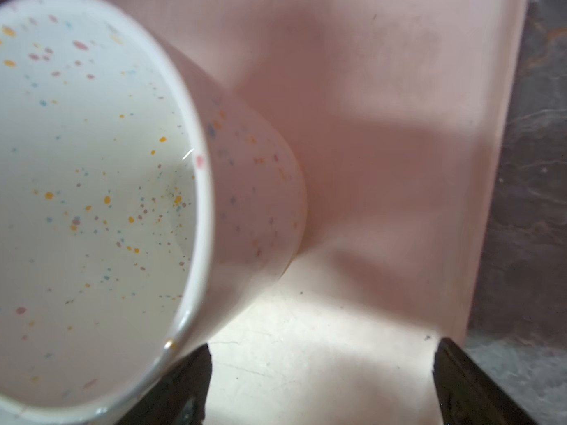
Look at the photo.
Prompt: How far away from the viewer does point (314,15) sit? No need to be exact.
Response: 0.14 metres

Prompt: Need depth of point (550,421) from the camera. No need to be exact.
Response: 0.11 metres

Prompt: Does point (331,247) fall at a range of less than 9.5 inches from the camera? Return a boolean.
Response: true

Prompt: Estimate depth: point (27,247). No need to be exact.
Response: 0.11 metres

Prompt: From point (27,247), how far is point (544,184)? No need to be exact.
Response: 0.21 metres

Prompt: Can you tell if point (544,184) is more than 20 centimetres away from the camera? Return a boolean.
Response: false

